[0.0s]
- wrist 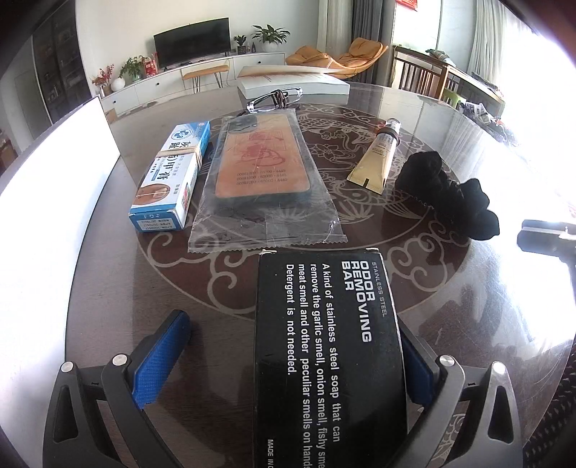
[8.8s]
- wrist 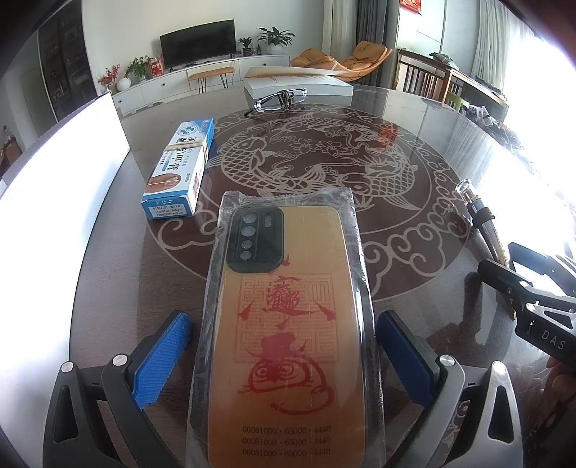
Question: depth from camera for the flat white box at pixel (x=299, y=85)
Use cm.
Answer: about 33.7 cm

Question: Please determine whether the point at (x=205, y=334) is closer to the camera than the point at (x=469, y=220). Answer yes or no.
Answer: yes

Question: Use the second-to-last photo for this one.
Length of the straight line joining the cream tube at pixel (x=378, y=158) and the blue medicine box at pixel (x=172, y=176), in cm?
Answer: about 18.9 cm

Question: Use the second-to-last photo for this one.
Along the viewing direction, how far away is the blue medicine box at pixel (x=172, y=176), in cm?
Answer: about 15.6 cm

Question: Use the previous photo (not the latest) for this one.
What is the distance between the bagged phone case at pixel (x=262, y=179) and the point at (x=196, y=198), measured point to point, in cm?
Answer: about 5.9 cm

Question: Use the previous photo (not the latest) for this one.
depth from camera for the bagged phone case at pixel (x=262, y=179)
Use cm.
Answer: about 16.8 cm

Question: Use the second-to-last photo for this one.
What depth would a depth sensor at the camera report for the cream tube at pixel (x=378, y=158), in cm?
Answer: about 19.1 cm

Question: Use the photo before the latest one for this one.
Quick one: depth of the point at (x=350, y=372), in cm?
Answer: about 7.0 cm

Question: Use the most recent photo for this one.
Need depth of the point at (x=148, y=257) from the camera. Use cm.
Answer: about 14.4 cm

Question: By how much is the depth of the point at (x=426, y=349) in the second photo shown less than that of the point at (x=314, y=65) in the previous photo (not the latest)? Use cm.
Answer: 131.4 cm

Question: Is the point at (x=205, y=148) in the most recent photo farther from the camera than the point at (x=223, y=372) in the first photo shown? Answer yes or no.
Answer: yes

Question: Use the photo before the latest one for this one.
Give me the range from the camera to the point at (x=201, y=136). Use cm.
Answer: about 19.4 cm

